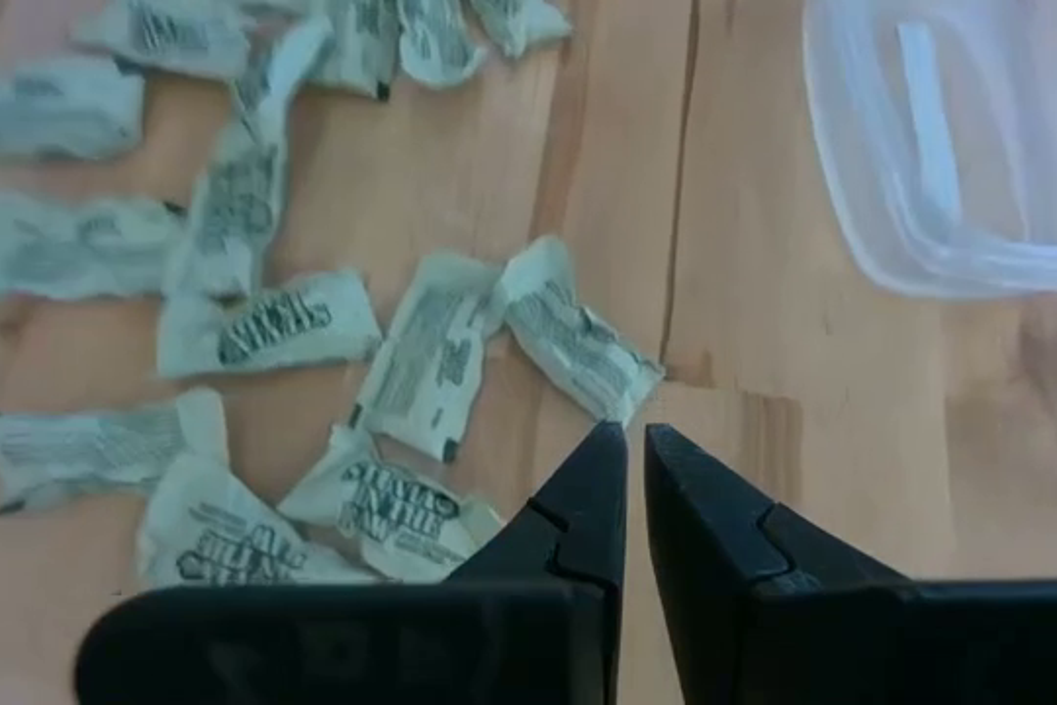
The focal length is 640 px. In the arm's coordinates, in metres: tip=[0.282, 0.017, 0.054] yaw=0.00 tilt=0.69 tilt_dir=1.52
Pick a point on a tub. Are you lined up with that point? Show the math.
Tub: at (983, 136)
Going straight down, the gripper lands at: (618, 499)
Offset right in the picture ≈ 0.129 m
Offset up in the picture ≈ 0.124 m
Picture right, in the arm's axes = (cos(yaw), sin(yaw)) = (cos(0.00), sin(0.00)) = (1.000, 0.000)
Picture up, in the arm's axes = (-sin(yaw), cos(yaw)) = (0.000, 1.000)
Move = offset right × picture right + offset up × picture up = 0.129 × (1.000, 0.000) + 0.124 × (0.000, 1.000) = (0.129, 0.124) m
New position = tip + move = (0.282, 0.017) + (0.129, 0.124) = (0.411, 0.141) m
Length of the move = √(0.129² + 0.124²) = 0.179 m
Lined up (within 0.02 m)? 0.179 ≥ 0.02, so no
